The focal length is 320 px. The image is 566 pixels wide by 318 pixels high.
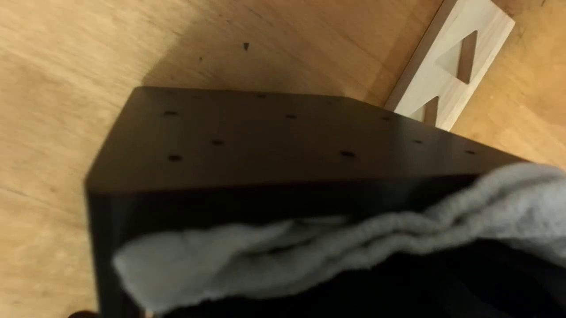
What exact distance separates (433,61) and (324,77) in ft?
0.245

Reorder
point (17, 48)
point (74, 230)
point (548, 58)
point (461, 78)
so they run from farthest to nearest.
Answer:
1. point (548, 58)
2. point (461, 78)
3. point (74, 230)
4. point (17, 48)

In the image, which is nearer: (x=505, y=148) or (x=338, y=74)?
(x=338, y=74)

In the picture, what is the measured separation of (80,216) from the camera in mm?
205

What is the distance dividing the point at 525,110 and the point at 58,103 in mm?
340

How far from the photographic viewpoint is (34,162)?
0.617ft

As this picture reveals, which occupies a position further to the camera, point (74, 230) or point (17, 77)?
point (74, 230)

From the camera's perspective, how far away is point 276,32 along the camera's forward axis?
0.198 m

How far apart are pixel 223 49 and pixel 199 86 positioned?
0.027 m

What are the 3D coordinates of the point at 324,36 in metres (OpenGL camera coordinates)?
(0.026, 0.079, -0.206)

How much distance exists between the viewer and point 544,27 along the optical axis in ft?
0.812

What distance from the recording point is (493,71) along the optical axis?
0.249 m

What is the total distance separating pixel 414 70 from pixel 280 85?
9.3 cm

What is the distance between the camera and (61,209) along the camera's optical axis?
0.201 meters

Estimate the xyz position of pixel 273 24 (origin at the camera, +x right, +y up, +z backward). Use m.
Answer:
(-0.006, 0.083, -0.196)

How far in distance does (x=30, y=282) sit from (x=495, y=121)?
36.1 centimetres

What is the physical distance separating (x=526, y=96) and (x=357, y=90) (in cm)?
15.4

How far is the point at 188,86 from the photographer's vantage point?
0.643ft

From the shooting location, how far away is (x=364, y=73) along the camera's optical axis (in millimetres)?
222

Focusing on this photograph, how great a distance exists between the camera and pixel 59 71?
0.176 m

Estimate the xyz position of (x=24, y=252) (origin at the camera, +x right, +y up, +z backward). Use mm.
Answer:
(-163, -58, -204)

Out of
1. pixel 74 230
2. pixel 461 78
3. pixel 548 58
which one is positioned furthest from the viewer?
pixel 548 58
